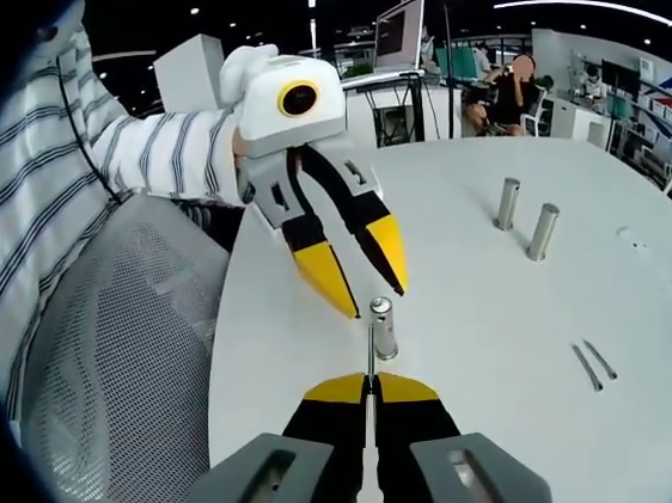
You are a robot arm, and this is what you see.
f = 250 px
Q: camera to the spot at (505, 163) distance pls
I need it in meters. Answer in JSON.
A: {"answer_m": 0.412}
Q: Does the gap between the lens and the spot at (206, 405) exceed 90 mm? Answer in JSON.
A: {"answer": true}
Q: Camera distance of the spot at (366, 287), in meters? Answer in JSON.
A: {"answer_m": 0.244}
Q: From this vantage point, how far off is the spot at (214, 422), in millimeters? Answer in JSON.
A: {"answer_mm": 160}
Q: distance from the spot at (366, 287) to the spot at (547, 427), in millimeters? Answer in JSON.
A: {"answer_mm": 207}
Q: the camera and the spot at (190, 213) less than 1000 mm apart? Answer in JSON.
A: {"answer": true}
